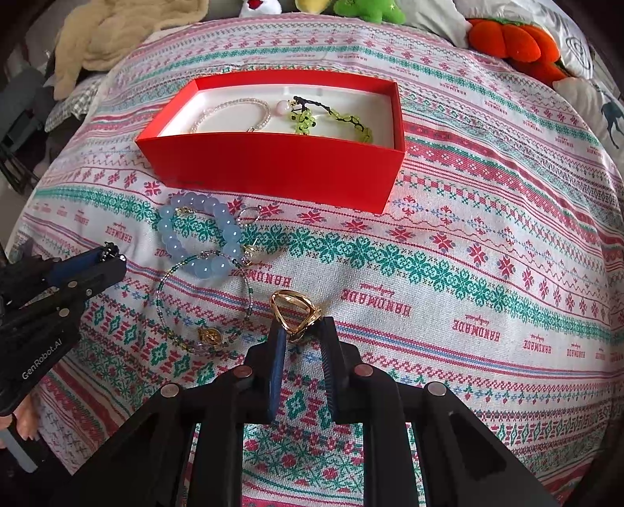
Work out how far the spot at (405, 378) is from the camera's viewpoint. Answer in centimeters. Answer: The spot at (405, 378) appears at a camera distance of 10.7 cm.
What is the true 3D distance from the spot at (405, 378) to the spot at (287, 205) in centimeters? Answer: The 3D distance between the spot at (405, 378) and the spot at (287, 205) comes to 12.4 cm.
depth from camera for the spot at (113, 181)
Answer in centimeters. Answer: The camera sees the spot at (113, 181) at a depth of 15.4 cm.
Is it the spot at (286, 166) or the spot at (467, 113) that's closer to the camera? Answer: The spot at (286, 166) and the spot at (467, 113) differ in depth, and the closer of them is the spot at (286, 166).
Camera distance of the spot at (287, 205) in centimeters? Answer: Relative to the camera, the spot at (287, 205) sits at a depth of 15.2 cm.
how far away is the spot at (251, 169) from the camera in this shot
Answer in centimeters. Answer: The z-distance from the camera to the spot at (251, 169) is 13.4 cm.
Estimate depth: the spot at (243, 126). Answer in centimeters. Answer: In this image, the depth of the spot at (243, 126) is roughly 14.3 cm.
